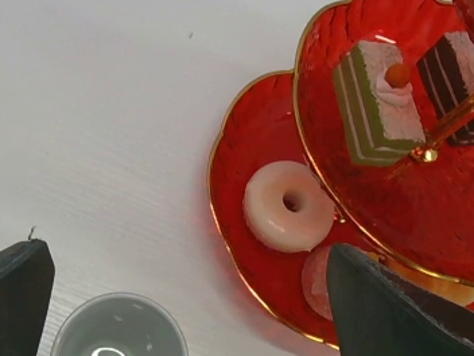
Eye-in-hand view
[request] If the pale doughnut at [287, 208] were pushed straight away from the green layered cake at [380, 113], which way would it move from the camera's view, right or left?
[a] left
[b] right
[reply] a
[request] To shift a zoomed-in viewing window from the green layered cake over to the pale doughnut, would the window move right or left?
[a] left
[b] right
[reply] a
